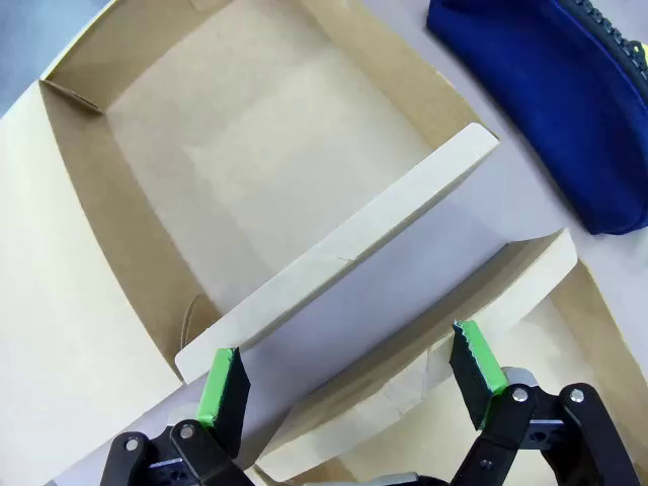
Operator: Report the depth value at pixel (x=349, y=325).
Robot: 9.5 in from the camera.
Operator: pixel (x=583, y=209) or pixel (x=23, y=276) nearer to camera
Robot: Pixel (x=23, y=276), it seems.
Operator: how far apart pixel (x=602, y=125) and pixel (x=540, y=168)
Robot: ~2.5 in
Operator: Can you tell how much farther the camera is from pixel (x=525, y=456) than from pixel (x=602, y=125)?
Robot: Pixel (x=525, y=456) sits 1.7 in further back.
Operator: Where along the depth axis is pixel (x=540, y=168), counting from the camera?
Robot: I'd estimate 9.1 in.
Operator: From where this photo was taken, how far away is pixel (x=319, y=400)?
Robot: Pixel (x=319, y=400) sits about 8.0 in away.
